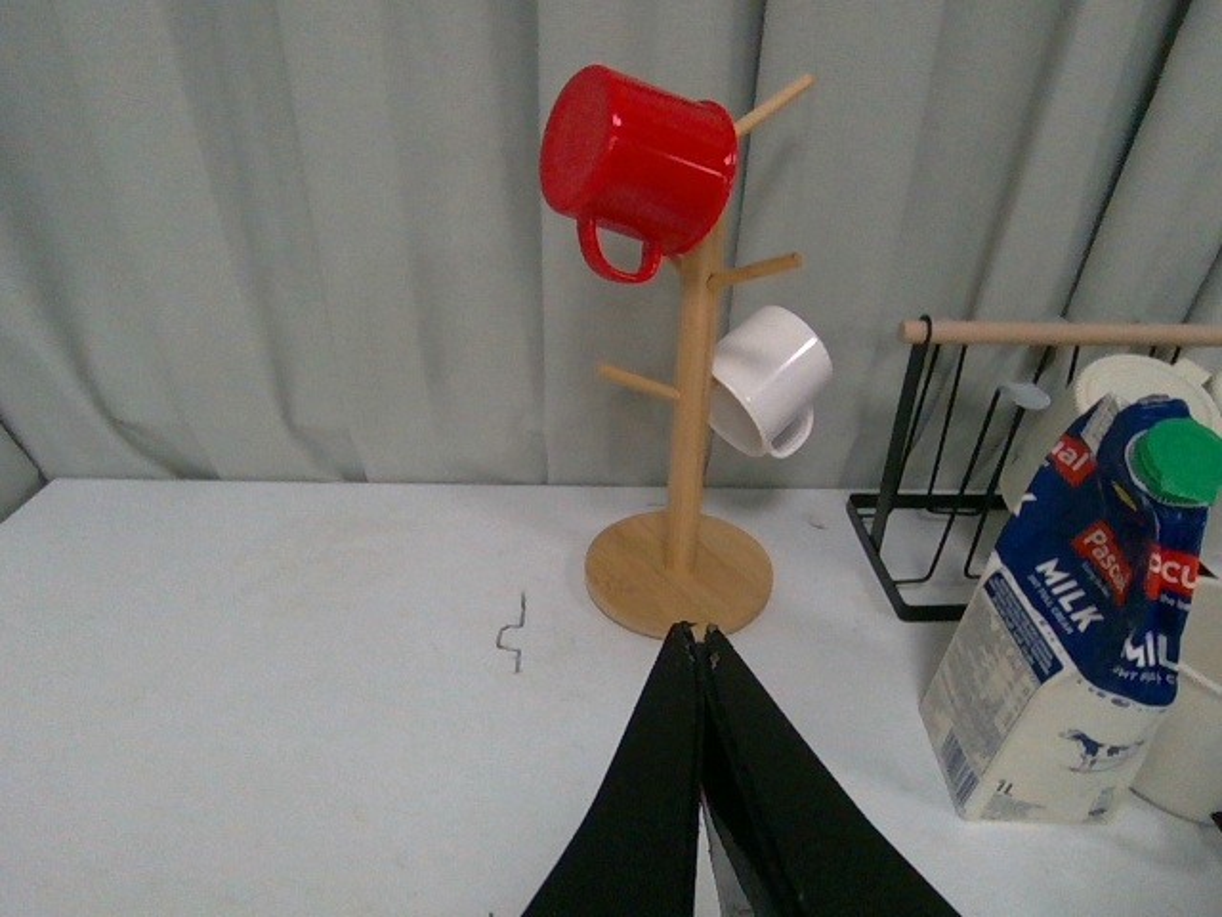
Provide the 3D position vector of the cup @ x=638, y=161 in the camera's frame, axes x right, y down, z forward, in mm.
(12, -135, 333)
